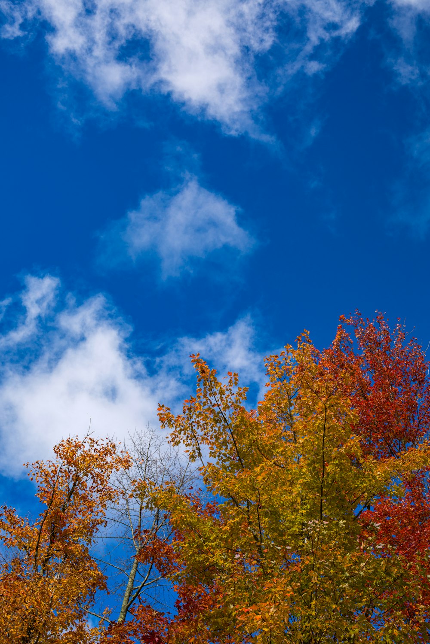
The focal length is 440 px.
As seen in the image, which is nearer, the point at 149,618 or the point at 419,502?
the point at 149,618

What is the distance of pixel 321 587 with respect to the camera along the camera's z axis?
20.7ft

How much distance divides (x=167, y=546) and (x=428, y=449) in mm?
9447

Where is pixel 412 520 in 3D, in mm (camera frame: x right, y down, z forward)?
(4138, 4174, 9312)

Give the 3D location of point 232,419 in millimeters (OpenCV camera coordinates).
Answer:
(362, 2033, 9242)

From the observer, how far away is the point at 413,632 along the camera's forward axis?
20.7 ft

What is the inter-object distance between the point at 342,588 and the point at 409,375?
1035 centimetres

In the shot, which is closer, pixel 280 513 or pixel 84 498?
pixel 280 513

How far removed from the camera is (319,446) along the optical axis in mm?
7426

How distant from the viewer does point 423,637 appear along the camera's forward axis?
707 centimetres

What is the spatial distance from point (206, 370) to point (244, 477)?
2.77m

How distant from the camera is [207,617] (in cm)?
776

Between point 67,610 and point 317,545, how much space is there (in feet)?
24.9

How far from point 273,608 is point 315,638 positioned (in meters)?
1.47

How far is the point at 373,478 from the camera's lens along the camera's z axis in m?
7.62

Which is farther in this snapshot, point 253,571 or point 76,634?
point 76,634

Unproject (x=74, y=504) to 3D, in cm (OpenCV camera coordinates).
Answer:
(-438, 570, 1388)

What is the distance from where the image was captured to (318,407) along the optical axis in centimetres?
783

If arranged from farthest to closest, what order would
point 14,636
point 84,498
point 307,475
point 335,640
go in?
1. point 84,498
2. point 14,636
3. point 307,475
4. point 335,640

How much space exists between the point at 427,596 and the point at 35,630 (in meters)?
8.71

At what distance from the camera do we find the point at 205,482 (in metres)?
9.21

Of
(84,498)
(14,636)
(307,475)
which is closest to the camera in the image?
(307,475)

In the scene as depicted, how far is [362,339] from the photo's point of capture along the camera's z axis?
17562mm
